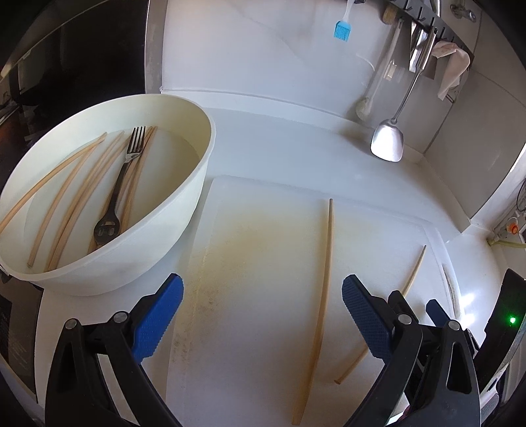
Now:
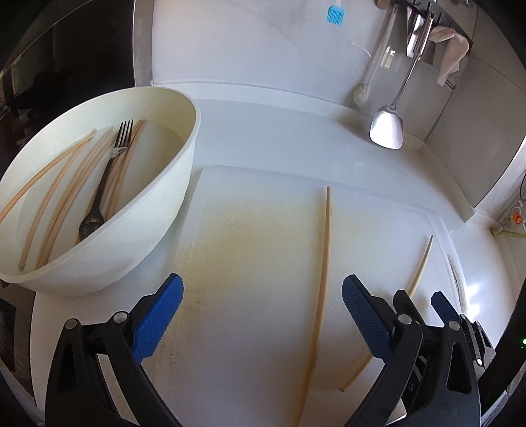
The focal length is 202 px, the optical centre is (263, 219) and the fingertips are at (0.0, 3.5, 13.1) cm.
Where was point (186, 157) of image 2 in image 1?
[203, 168]
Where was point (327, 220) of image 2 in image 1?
[329, 230]
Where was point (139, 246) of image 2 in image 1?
[155, 249]
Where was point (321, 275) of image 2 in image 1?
[323, 279]
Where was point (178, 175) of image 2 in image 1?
[196, 185]
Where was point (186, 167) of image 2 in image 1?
[202, 178]
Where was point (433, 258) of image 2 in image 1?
[427, 267]
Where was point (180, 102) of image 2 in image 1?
[193, 113]
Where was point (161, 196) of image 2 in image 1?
[180, 205]
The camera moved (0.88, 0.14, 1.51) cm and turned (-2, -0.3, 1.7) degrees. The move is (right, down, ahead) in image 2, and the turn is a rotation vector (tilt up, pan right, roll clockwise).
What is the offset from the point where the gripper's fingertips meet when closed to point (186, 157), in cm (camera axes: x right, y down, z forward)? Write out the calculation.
Match in image 1: (203, 168)
Lens distortion: too large to triangulate
Depth by eye ≈ 13.1 cm
Right of the camera ≈ -5.4 cm
Down from the camera ≈ -4.4 cm
From the fingertips = (right, down, depth) − fingertips = (-5.4, -4.4, 13.1) − (0.0, 3.5, 13.1) = (-5.4, -7.9, 0.0) cm
Would closing now pinch that exact spot? no
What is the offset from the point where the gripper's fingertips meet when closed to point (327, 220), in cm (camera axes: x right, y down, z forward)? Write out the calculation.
Match in image 1: (329, 230)
Lens distortion: small
Without the rotation = (329, 230) rotated by (2, 0.3, -1.7) degrees = (330, 221)
Shift in x = 330 − 327 = 3 px, too small to triangulate
Depth by eye ≈ 19.7 cm
Right of the camera ≈ 6.5 cm
Down from the camera ≈ 0.1 cm
From the fingertips = (right, down, depth) − fingertips = (6.5, 0.1, 19.7) − (0.0, 3.5, 13.1) = (6.5, -3.4, 6.6) cm
Would closing now pinch that exact spot? no
